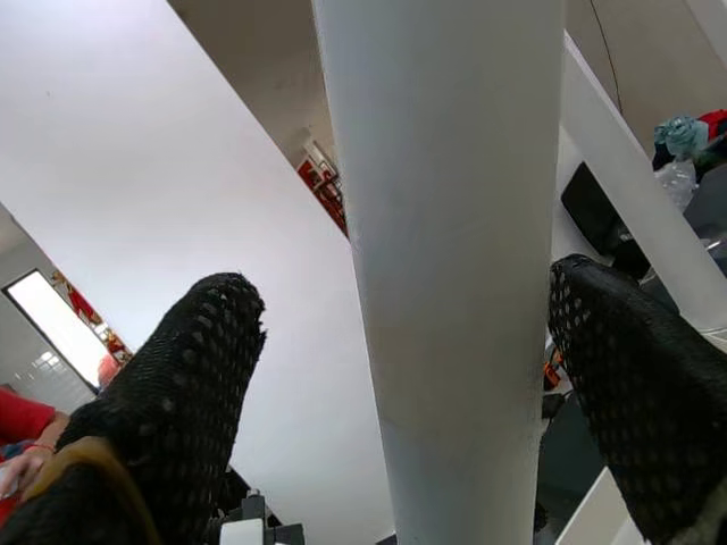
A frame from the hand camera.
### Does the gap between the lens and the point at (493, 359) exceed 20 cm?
Nope

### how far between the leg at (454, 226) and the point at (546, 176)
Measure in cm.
1.8 cm

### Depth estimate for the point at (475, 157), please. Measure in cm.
6.6 cm

